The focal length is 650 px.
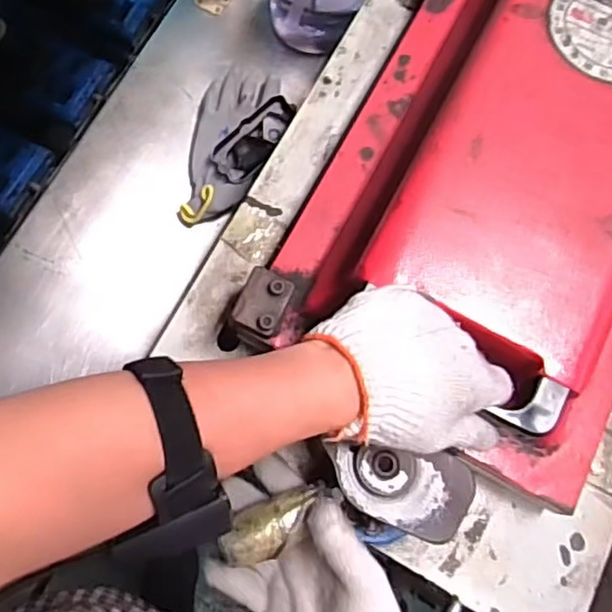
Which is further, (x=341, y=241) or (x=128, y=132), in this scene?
(x=128, y=132)

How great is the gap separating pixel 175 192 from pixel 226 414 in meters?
0.463

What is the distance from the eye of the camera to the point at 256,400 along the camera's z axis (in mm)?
349

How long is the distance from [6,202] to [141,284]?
0.654 feet

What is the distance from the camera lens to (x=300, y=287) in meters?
0.528

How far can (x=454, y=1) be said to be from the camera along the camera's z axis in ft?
2.025

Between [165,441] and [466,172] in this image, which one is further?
[466,172]

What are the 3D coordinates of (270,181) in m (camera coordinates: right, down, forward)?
(-0.034, -0.115, 0.596)

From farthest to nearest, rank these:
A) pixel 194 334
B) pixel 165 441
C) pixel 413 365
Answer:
pixel 194 334 → pixel 413 365 → pixel 165 441

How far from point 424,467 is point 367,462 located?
0.042 metres

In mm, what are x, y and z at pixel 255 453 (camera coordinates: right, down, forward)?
(-27, 76, 343)

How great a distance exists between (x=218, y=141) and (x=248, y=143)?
1.39 inches

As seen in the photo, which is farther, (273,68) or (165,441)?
(273,68)

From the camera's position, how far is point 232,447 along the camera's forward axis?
33.3cm

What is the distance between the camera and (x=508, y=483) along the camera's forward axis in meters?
0.527

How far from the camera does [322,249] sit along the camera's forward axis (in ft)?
1.765

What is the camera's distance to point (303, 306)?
20.51 inches

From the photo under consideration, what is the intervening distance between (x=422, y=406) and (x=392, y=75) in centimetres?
32.8

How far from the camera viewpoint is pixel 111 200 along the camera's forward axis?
2.385ft

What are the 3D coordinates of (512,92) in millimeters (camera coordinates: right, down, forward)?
(150, -159, 492)

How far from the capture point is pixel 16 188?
74.0cm

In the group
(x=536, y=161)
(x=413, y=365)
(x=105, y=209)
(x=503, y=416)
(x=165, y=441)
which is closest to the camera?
(x=165, y=441)

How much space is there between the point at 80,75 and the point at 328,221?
1.450 ft
